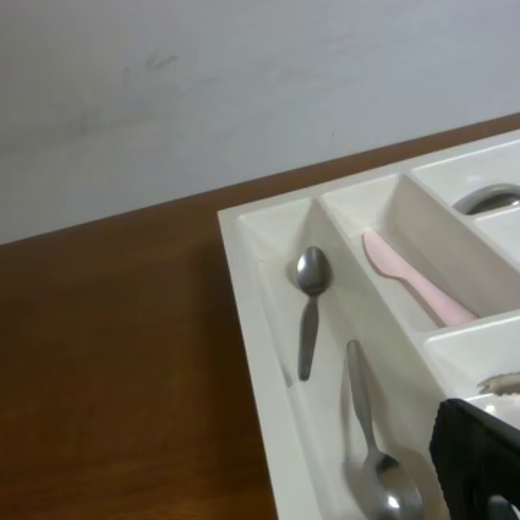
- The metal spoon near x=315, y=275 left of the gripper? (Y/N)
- N.
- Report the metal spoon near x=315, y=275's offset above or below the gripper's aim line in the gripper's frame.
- Down 10.8 centimeters.
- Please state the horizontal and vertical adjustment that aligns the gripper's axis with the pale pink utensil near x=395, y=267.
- Right 14.5 centimeters and down 9.8 centimeters.
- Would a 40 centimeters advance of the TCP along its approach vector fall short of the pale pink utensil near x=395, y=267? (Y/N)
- N.
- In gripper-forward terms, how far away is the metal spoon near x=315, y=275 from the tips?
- ~27.0 centimeters.
